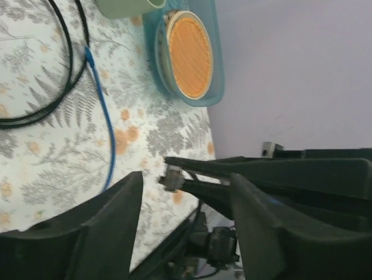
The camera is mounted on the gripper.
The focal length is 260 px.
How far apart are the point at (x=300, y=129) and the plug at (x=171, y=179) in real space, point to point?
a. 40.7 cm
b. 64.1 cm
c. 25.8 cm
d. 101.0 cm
b
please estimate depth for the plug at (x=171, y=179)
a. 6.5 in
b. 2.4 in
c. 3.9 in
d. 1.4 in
a
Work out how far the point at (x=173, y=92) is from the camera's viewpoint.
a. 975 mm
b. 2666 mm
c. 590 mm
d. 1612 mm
c
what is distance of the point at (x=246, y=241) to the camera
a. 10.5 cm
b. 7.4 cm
a
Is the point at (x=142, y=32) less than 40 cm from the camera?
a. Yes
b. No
b
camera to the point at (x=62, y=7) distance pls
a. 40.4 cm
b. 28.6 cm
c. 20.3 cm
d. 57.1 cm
a
